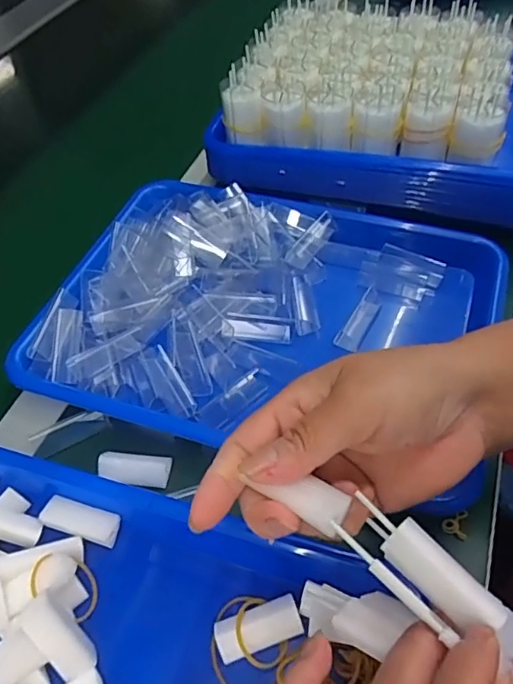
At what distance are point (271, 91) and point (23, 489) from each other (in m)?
0.369

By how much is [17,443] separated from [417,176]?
378 mm

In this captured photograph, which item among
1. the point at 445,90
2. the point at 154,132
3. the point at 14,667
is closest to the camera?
the point at 14,667

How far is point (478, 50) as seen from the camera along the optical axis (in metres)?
0.493

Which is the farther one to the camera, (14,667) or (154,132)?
(154,132)

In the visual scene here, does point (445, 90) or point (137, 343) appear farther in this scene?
point (445, 90)

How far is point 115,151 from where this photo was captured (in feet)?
2.727

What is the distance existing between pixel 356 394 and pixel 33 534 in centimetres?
21.9

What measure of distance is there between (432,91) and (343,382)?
33.5 centimetres

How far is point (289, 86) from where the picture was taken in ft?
1.554

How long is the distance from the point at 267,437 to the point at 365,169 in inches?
12.08

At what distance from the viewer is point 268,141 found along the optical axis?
1.604ft

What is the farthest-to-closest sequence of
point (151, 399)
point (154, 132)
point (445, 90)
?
point (154, 132)
point (445, 90)
point (151, 399)

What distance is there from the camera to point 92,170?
840 mm

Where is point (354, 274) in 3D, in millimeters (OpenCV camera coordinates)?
(84, -58, 465)

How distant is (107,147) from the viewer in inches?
32.53

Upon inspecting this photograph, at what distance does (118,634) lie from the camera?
304 millimetres

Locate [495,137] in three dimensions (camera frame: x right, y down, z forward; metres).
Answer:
(0.190, -0.162, 0.430)

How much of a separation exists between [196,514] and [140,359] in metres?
0.194

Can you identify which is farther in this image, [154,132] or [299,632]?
[154,132]

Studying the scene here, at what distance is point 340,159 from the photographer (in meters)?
0.468

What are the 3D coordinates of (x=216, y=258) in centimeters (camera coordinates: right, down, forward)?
(-3.3, -6.8, 44.5)

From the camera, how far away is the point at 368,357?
9.54 inches
